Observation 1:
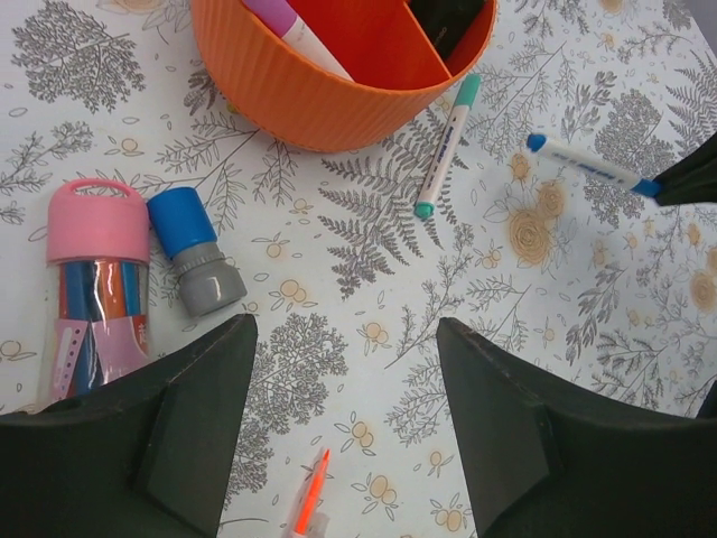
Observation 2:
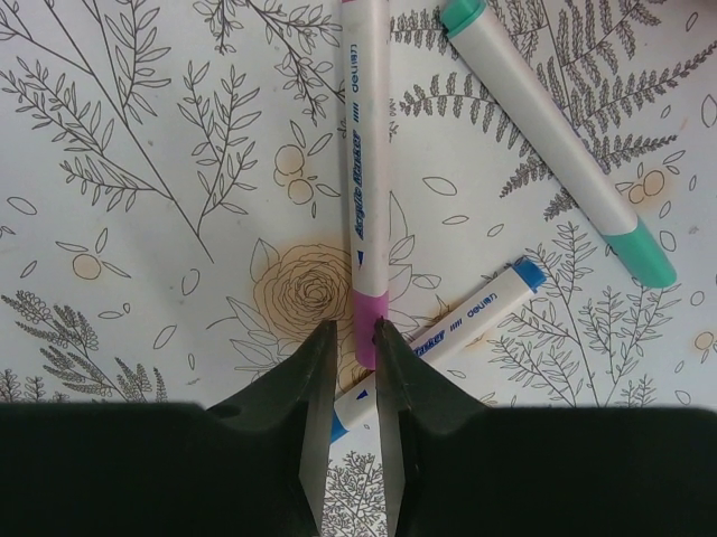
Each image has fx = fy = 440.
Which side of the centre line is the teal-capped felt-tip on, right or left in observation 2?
right

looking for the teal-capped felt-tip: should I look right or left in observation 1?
right

